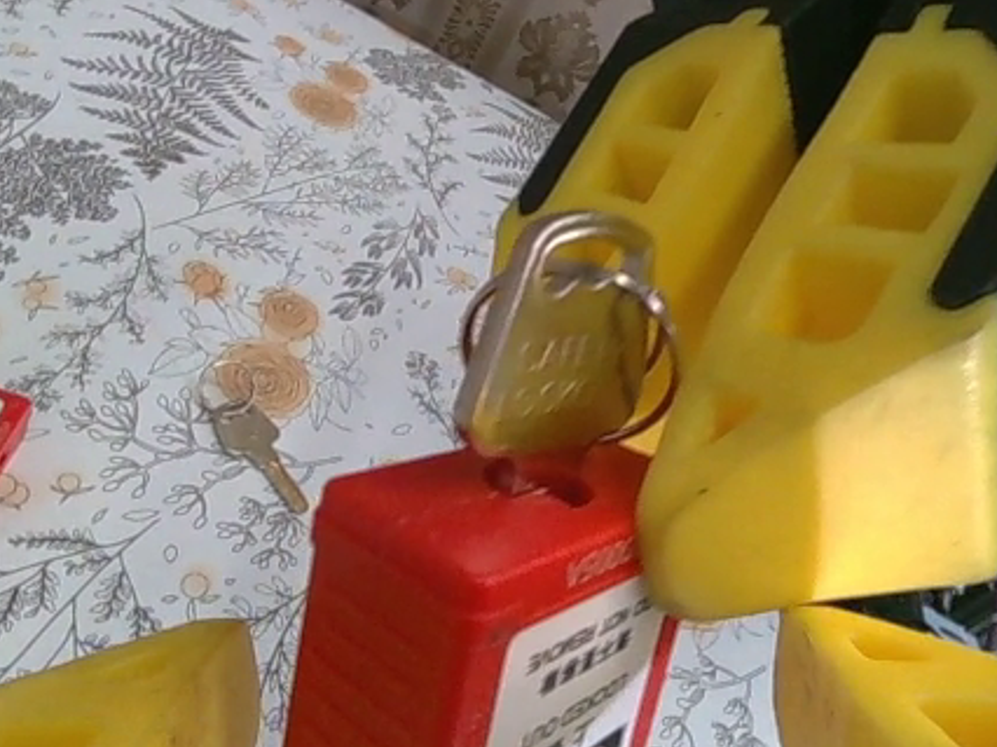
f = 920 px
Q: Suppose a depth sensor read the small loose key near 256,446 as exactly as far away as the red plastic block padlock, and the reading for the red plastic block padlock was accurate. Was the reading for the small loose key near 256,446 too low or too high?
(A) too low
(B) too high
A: A
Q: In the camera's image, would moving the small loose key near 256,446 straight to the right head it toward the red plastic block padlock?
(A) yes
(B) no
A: A
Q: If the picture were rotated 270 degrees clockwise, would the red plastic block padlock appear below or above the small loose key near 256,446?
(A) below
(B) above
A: B
